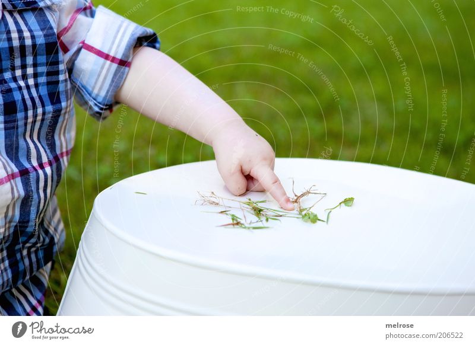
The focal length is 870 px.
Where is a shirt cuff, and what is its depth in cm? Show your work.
Pixel: (106, 60)
Edges: (86, 109), (124, 18)
Size in the image = √((124 - 86)² + (109 - 18)²) = 99 px
Physical size ≈ 9.5 cm
Depth = focal length · physical size / size in the image = 870 · 9.5 / 99 = 83.5 cm
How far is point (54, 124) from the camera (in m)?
0.823
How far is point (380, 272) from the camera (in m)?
0.658
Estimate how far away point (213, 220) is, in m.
0.733
